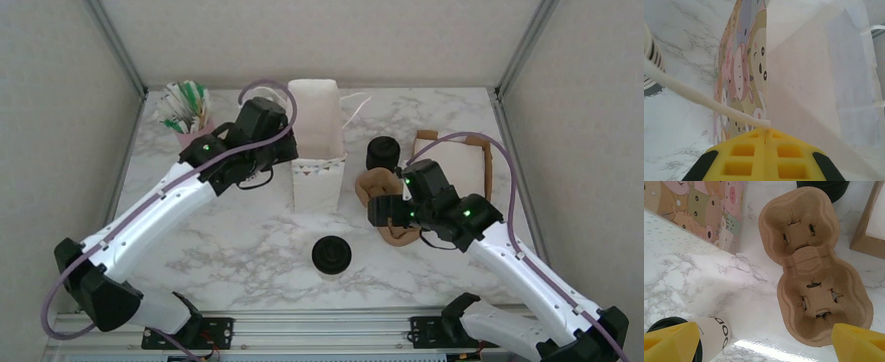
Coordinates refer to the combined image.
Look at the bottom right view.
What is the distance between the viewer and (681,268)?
0.332m

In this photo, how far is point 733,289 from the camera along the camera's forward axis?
0.291 meters

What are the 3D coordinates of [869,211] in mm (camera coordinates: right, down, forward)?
(140, -82, 196)

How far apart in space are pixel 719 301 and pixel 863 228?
0.271m

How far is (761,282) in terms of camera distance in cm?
27.9

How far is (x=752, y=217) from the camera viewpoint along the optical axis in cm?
30.2

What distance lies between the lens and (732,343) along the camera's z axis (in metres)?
0.277

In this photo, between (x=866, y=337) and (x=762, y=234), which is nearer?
(x=866, y=337)

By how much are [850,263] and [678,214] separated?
25.1 centimetres

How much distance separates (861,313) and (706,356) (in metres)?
0.197

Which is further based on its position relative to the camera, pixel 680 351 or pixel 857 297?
pixel 857 297

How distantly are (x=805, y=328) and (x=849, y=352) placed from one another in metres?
0.130

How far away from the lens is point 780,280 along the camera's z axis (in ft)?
0.667

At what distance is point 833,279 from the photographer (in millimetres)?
213

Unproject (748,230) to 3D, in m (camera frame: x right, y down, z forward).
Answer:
(-0.033, -0.085, 0.300)

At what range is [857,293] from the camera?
173 millimetres

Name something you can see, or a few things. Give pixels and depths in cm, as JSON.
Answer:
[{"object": "cardboard cup carrier", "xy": [813, 267], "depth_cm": 19.1}]

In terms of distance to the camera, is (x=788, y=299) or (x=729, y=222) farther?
(x=729, y=222)
